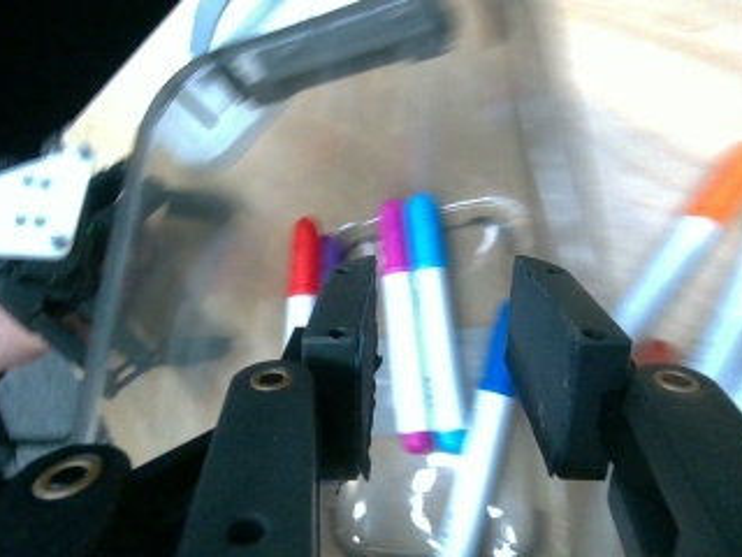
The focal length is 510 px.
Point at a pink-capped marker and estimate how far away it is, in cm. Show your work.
Pixel: (402, 358)
Edges: (383, 206), (416, 454)
Apparent size = sqrt((416 - 383)**2 + (454 - 206)**2) = 250 px
True size ~ 13.4 cm
Distance from the camera = focal length * true size / apparent size = 510 * 13.4 / 250 = 27.3 cm
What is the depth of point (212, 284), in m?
0.34
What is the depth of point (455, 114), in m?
0.31
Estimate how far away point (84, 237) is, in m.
0.28
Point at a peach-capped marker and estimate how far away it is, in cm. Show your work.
Pixel: (736, 179)
Edges: (678, 222), (711, 248)
Apparent size = sqrt((711 - 678)**2 + (248 - 222)**2) = 42 px
True size ~ 1.9 cm
Distance from the camera = focal length * true size / apparent size = 510 * 1.9 / 42 = 23.1 cm
